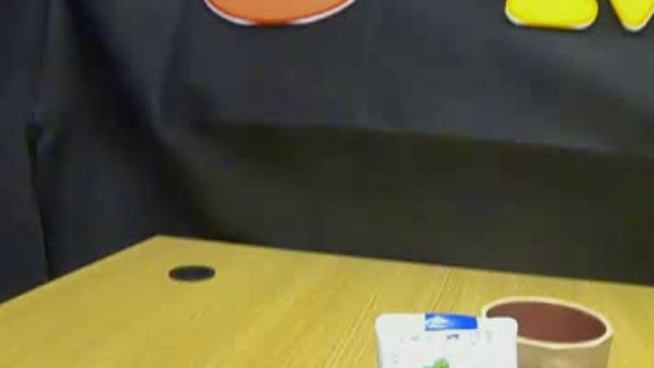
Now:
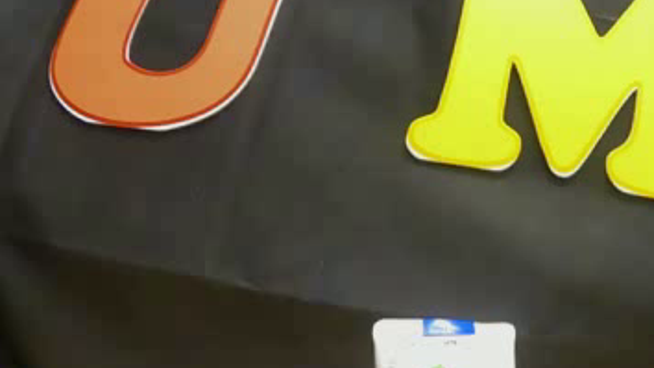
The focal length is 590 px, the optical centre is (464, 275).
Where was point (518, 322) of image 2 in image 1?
[608, 147]
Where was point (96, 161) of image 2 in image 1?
[254, 52]
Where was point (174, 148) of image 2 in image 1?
[318, 35]
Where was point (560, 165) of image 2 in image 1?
[631, 21]
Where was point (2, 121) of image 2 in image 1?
[167, 31]
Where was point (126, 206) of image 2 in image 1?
[287, 82]
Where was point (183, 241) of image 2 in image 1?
[338, 103]
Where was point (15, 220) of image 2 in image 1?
[191, 106]
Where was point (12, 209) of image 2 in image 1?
[187, 98]
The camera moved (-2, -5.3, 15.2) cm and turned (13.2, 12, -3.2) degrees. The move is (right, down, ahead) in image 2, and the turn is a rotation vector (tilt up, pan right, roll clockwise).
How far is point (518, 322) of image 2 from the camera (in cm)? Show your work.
In image 1: (608, 147)
Lens distortion: too large to triangulate
Depth by eye ~ 53.6 cm
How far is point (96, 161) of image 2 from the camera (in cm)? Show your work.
In image 1: (254, 52)
Lens distortion: too large to triangulate
Depth by eye ~ 47.8 cm
